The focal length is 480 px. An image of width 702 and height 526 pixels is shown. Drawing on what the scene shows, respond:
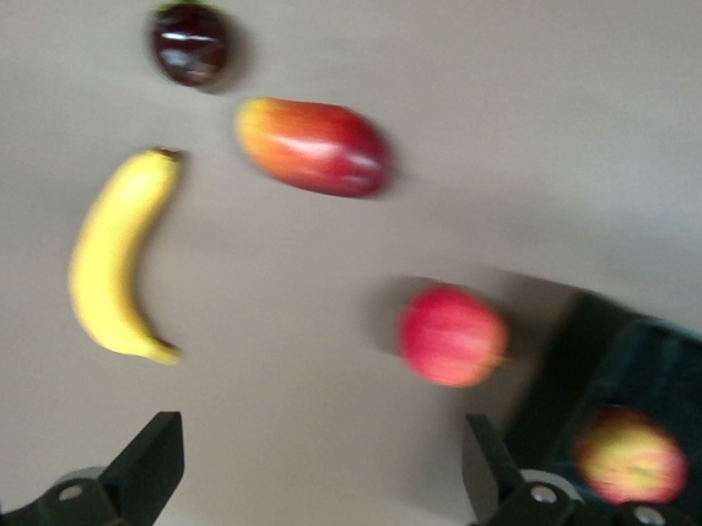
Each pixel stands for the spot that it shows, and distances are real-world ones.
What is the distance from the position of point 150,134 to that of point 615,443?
459 millimetres

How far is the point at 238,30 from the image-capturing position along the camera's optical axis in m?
0.375

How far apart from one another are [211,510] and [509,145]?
453 mm

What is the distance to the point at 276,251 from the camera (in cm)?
41.6

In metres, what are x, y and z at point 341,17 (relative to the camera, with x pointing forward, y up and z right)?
(0.369, 0.192, -0.007)

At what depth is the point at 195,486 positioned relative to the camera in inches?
18.83

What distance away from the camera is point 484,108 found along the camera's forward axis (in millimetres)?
378

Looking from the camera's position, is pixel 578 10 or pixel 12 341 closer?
pixel 578 10

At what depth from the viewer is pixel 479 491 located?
5.14 inches

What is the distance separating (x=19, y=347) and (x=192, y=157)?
0.838ft

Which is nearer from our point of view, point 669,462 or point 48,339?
point 669,462

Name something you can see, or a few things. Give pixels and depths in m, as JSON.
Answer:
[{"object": "banana", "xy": [117, 260], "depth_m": 0.394}, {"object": "mango", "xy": [314, 146], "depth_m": 0.338}, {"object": "pinkish-red fruit", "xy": [453, 336], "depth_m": 0.351}, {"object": "dark fruit", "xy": [192, 42], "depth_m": 0.334}, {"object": "apple", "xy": [630, 456], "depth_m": 0.372}, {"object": "box", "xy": [570, 370], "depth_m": 0.368}]

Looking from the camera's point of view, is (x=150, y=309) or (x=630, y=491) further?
(x=150, y=309)

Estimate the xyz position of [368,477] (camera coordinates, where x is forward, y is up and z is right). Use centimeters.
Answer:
(46.4, -20.9, 1.7)

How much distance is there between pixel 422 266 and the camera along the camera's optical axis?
412 mm

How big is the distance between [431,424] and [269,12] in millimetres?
384

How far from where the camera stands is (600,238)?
39.7 cm

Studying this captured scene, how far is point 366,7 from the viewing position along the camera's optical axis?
36.6cm
